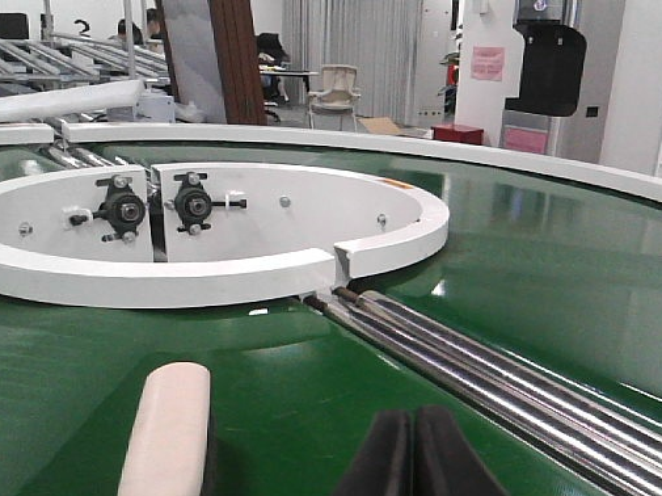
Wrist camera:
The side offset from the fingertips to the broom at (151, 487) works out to 0.112 metres to the left.
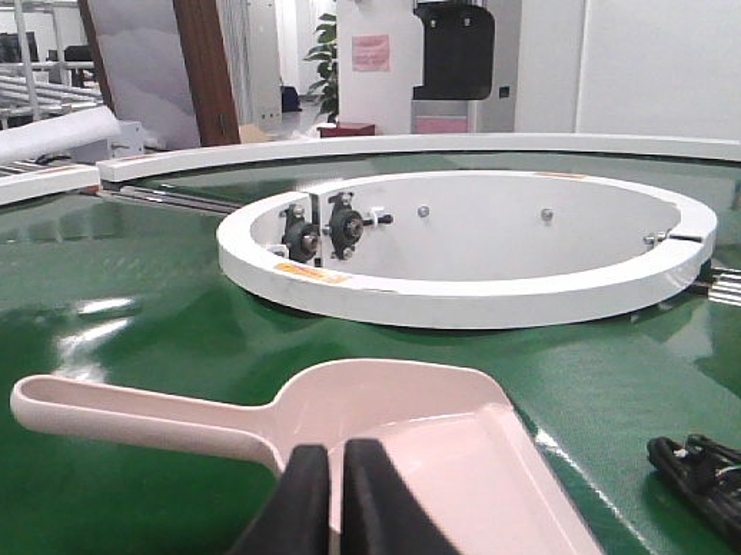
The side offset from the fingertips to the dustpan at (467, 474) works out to 0.083 metres to the right.
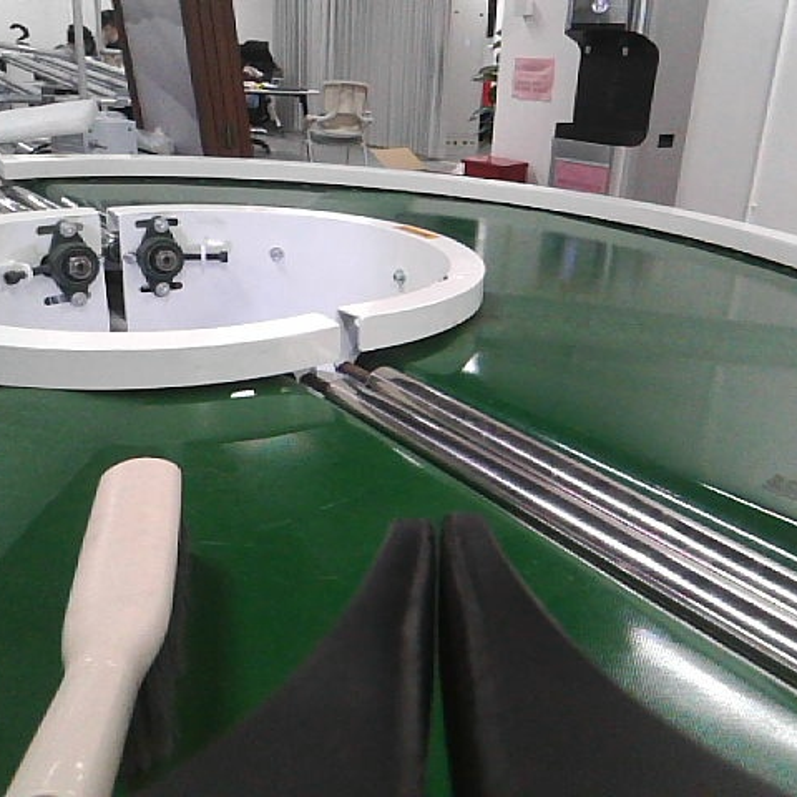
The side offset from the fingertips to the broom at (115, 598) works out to 0.113 metres to the left.
